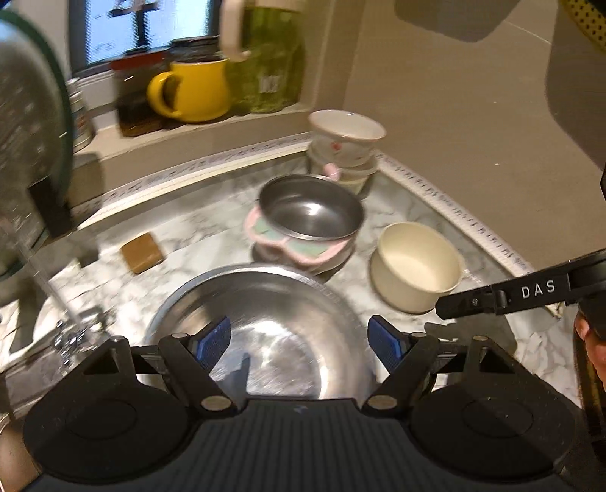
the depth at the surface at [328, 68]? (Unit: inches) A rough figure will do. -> about 15 inches
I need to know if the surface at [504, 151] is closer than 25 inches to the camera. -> yes
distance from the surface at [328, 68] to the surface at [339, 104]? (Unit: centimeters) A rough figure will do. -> about 8 centimeters
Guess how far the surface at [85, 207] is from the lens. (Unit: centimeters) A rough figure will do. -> about 27 centimeters
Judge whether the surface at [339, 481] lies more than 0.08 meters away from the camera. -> no
